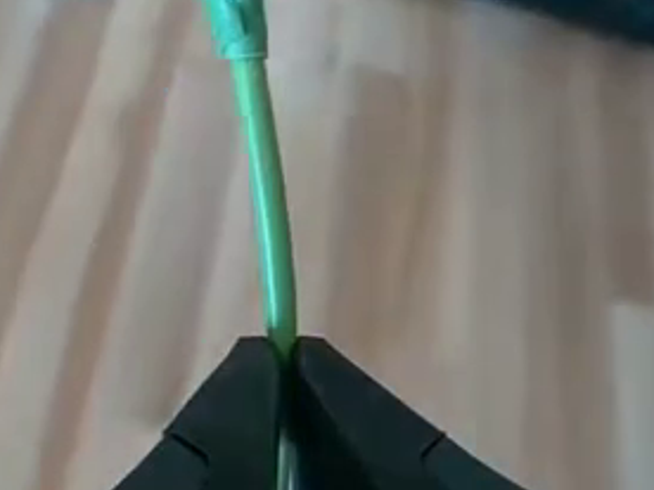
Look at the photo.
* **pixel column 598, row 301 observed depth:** 0.451 m
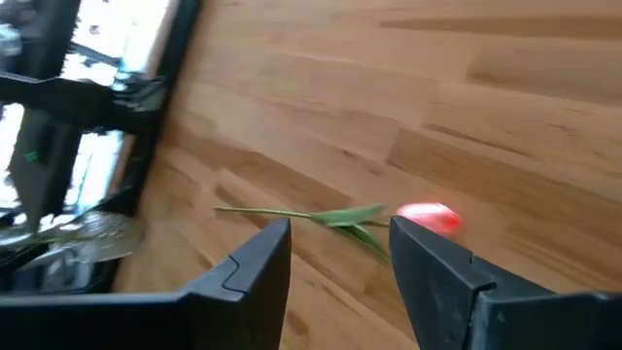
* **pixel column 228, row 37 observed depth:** 0.513 m
